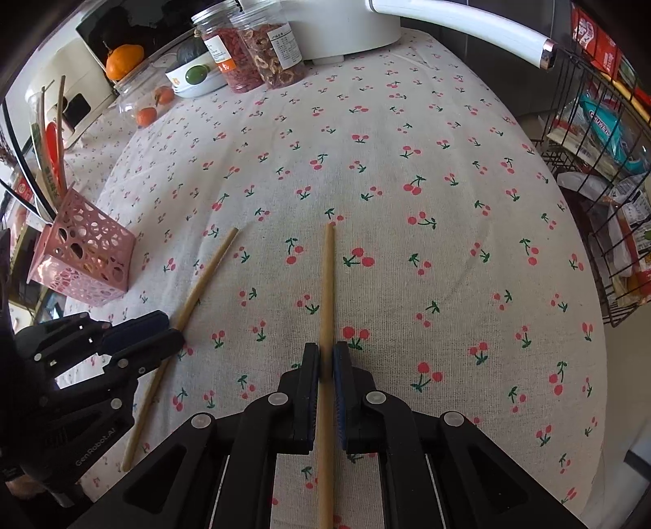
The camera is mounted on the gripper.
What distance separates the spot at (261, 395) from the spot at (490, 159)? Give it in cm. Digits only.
22.6

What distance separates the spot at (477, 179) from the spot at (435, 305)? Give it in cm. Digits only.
9.9

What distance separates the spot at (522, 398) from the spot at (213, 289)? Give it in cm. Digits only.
19.8

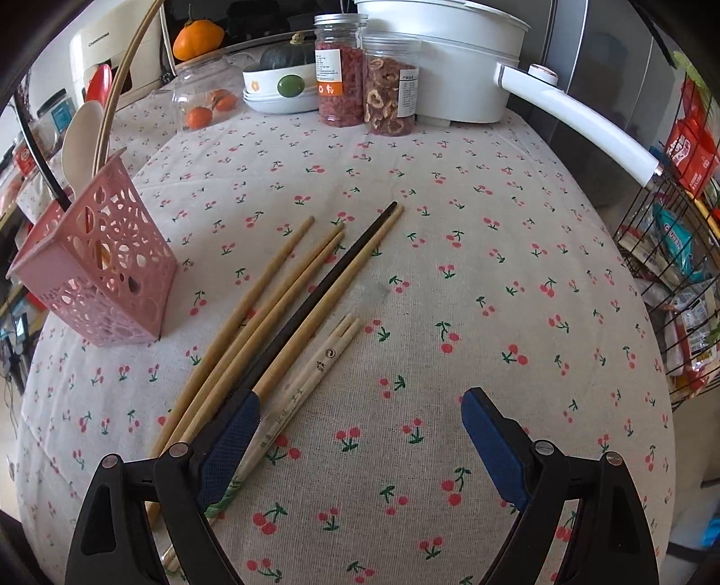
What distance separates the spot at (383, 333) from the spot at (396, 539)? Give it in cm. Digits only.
10.3

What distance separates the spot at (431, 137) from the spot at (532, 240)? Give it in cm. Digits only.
17.0

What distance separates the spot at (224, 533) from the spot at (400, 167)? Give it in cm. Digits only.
28.9

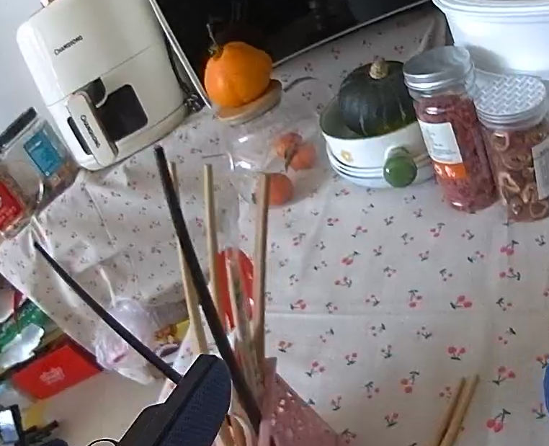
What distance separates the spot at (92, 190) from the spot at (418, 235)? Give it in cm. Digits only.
54.3

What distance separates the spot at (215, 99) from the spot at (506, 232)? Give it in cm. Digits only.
34.0

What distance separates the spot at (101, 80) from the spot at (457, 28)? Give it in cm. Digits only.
51.0

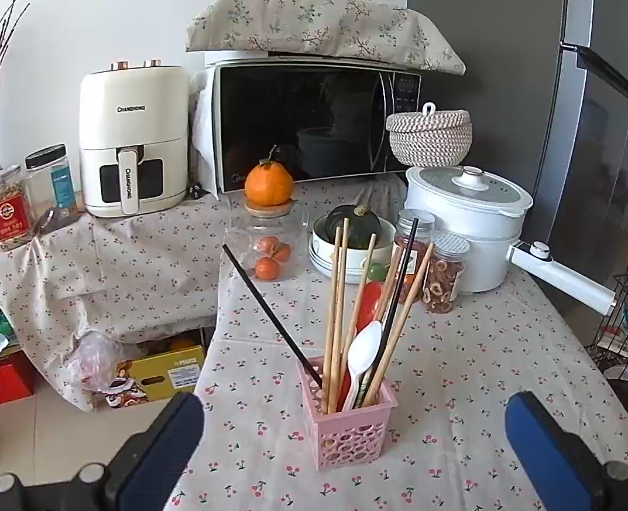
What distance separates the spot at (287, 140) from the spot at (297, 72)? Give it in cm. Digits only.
13.6

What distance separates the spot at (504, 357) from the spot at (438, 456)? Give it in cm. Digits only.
21.1

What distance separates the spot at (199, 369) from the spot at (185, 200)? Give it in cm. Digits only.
36.6

